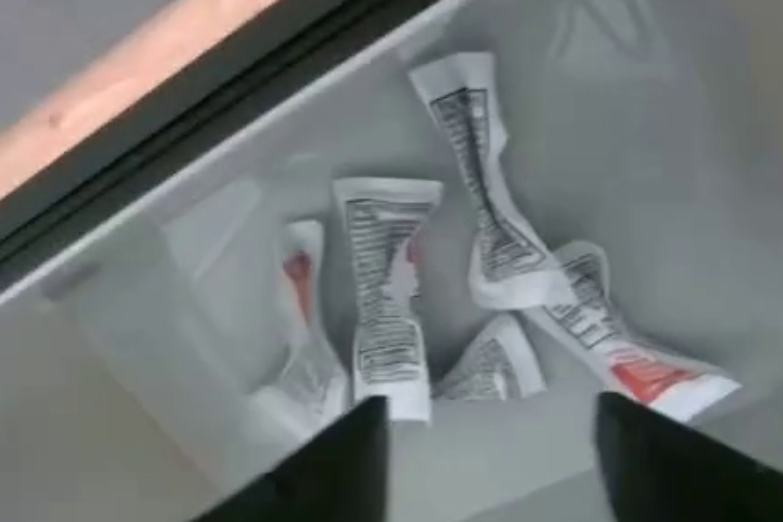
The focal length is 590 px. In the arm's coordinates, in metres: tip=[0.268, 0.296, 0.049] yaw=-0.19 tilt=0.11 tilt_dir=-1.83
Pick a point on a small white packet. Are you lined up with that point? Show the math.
Small white packet: at (515, 274)
Where the gripper would land: (475, 306)
Gap right in the picture ~ 0.009 m
Gap up in the picture ~ 0.009 m
Picture right, in the arm's axes = (cos(yaw), sin(yaw)) = (cos(-0.19), sin(-0.19)) = (0.982, -0.189)
Picture up, in the arm's axes = (-sin(yaw), cos(yaw)) = (0.189, 0.982)
Move = gap right * picture right + gap up * picture up = 0.009 * (0.982, -0.189) + 0.009 * (0.189, 0.982) = (0.011, 0.007) m
Goal = tip + move = (0.268, 0.296) + (0.011, 0.007) = (0.279, 0.303) m
Distance to move = sqrt(0.011**2 + 0.007**2) = 0.013 m
Lined up (within 0.02 m)? 0.013 < 0.02, so yes
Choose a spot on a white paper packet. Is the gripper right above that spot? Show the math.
White paper packet: at (495, 375)
Where the gripper would land: (475, 306)
Gap right in the picture ~ 0.006 m
Gap up in the picture ~ -0.021 m
Picture right, in the arm's axes = (cos(yaw), sin(yaw)) = (cos(-0.19), sin(-0.19)) = (0.982, -0.189)
Picture up, in the arm's axes = (-sin(yaw), cos(yaw)) = (0.189, 0.982)
Move = gap right * picture right + gap up * picture up = 0.006 * (0.982, -0.189) + (-0.021) * (0.189, 0.982) = (0.002, -0.022) m
Goal = tip + move = (0.268, 0.296) + (0.002, -0.022) = (0.270, 0.274) m
Distance to move = sqrt(0.002**2 + (-0.022)**2) = 0.022 m
Lined up (within 0.02 m)? 0.022 >= 0.02, so no
